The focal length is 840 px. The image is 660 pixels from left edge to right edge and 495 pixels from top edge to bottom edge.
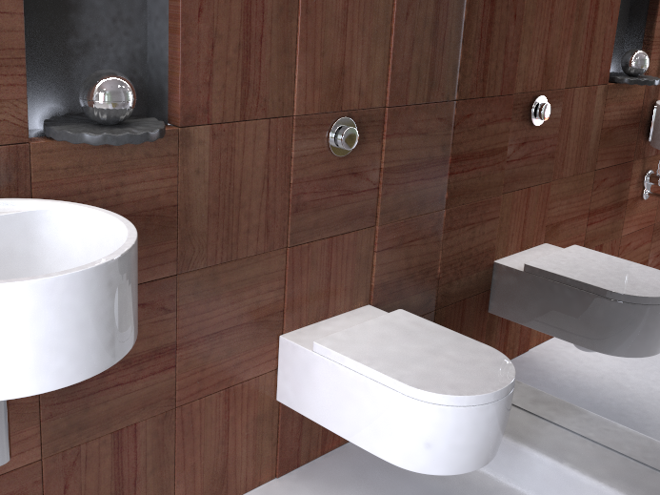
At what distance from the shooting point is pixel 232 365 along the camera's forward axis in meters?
2.01

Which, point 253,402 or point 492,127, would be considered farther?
point 492,127

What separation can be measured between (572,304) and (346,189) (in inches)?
26.4

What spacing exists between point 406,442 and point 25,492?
0.78m

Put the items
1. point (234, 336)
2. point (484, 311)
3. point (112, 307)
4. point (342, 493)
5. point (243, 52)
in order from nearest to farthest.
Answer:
point (112, 307)
point (243, 52)
point (234, 336)
point (342, 493)
point (484, 311)

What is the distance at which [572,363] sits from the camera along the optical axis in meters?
2.24

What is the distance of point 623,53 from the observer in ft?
6.49

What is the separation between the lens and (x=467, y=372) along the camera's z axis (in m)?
1.90

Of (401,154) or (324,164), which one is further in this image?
(401,154)

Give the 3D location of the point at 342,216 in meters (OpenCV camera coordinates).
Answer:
(0.03, -0.08, 2.14)

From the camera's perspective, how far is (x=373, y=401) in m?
1.90

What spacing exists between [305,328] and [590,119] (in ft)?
2.89

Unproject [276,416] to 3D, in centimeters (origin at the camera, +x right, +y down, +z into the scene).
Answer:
(-13, 43, 217)

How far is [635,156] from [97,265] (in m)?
1.36

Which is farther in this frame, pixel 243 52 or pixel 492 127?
pixel 492 127

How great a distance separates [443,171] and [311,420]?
80 centimetres

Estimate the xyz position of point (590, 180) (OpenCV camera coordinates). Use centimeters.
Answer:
(65, -17, 210)

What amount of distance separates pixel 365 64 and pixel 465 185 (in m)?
0.52

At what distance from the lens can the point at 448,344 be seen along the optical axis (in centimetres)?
203

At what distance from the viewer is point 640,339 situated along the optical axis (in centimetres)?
209

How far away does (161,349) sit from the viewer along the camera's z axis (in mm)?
1840

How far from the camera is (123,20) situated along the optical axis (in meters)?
1.69

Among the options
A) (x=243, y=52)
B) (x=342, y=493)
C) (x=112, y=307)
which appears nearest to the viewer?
(x=112, y=307)
